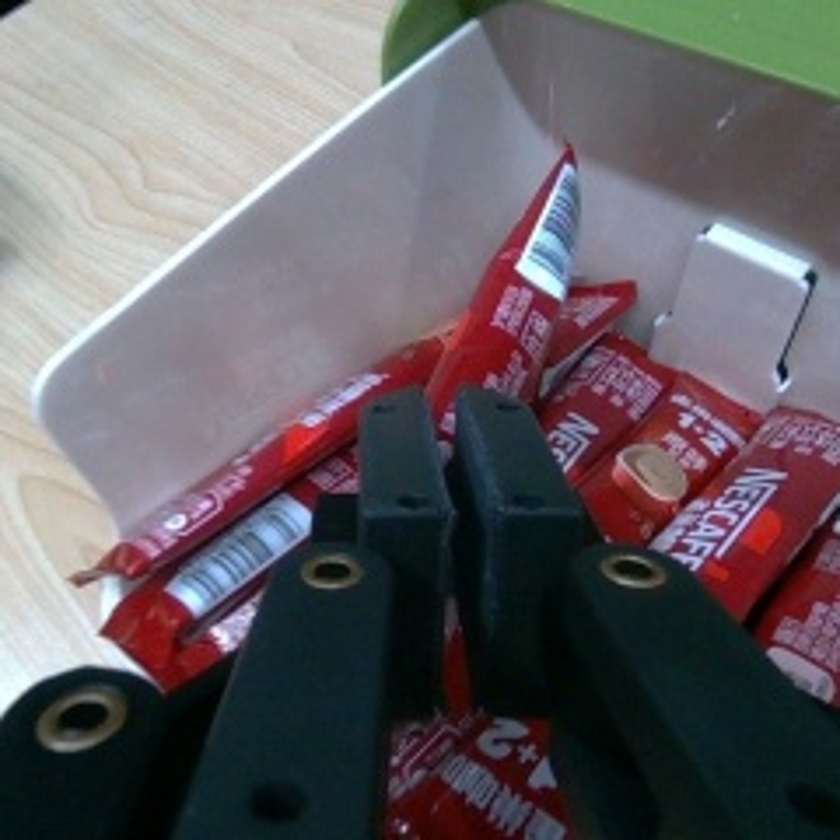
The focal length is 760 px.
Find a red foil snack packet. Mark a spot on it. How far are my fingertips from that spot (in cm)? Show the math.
Where the fingertips would meet: pixel (423, 463), depth ≈ 11.2 cm
Red foil snack packet: pixel (736, 533), depth ≈ 13.9 cm
Ahead = object depth − fingertip depth = 13.9 − 11.2 = 2.7 cm
Right of the fingertips ≈ 6.0 cm
Down from the fingertips ≈ 1.4 cm
Straight-line distance = √(ahead² + right² + down²) = √(2.7² + 6.0² + 1.4²) = 6.7 cm
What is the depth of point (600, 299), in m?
0.198
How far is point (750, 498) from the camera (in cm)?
14.6
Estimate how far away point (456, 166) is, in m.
0.175
